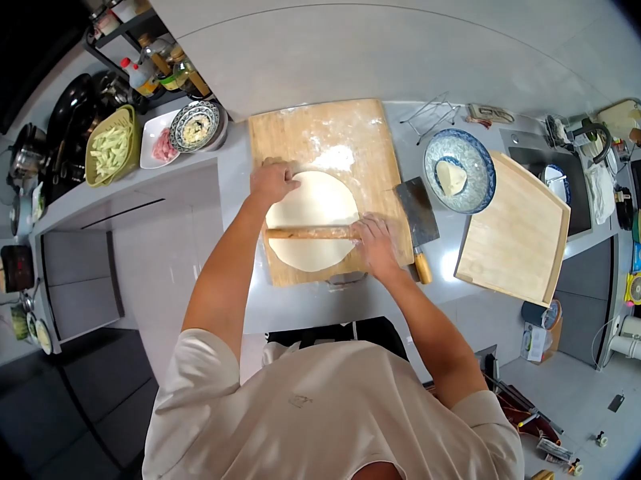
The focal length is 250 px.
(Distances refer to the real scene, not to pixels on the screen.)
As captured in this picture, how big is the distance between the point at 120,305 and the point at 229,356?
164.8 centimetres

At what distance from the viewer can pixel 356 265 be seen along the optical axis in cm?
58.9

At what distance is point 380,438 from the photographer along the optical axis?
7.21 inches

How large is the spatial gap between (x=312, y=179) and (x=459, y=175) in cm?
38.4

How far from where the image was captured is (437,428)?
0.667 ft

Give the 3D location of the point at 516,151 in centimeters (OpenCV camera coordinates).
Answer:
(80.2, -37.0, 72.4)

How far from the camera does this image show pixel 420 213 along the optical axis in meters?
0.59

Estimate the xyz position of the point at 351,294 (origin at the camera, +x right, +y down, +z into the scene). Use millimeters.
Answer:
(80, 139, 620)

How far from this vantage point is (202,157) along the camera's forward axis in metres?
0.59

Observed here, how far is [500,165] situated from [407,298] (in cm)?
53.8

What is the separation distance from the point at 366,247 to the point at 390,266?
0.07m

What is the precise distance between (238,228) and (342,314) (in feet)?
1.24

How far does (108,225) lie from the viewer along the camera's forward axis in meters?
1.36

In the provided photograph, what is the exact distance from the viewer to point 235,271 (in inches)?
13.80

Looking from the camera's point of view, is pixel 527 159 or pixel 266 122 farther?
pixel 527 159

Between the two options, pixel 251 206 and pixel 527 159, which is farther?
pixel 527 159

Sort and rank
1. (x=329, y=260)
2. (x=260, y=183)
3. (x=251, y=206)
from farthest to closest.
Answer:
1. (x=329, y=260)
2. (x=260, y=183)
3. (x=251, y=206)

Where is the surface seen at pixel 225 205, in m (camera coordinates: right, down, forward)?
(-0.249, -0.091, 0.606)

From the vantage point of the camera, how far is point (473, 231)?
597mm

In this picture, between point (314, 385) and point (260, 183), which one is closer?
point (314, 385)

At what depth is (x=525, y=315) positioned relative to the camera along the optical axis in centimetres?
129.7

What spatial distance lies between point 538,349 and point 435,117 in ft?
6.19

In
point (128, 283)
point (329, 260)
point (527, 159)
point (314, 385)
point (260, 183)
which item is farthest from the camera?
point (128, 283)
